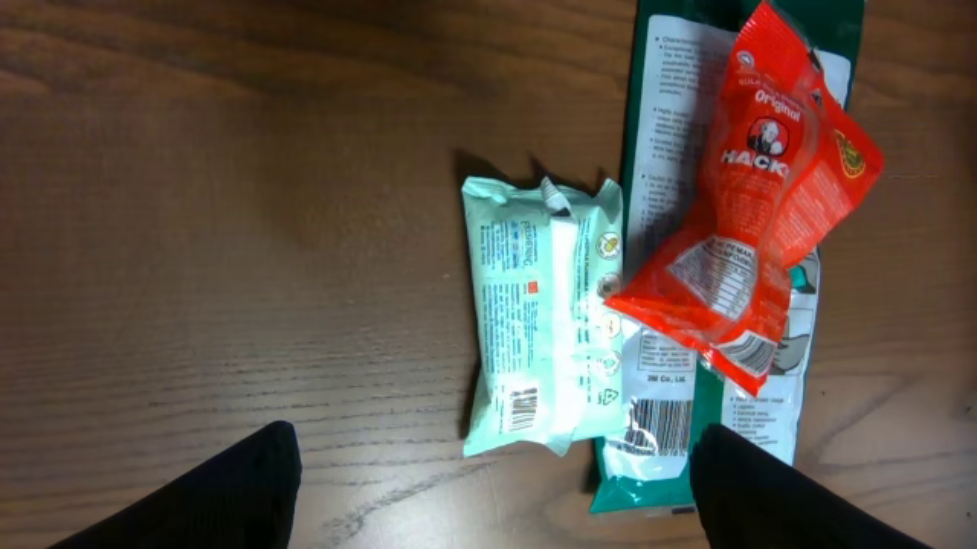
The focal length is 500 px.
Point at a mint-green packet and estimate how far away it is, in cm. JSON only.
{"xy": [542, 311], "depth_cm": 22.6}
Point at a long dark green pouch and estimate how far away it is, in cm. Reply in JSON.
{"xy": [672, 92], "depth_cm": 25.0}
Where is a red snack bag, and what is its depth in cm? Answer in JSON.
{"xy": [756, 215], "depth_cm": 21.3}
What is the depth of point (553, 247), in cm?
22.3
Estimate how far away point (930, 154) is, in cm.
32.3
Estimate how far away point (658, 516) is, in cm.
28.9
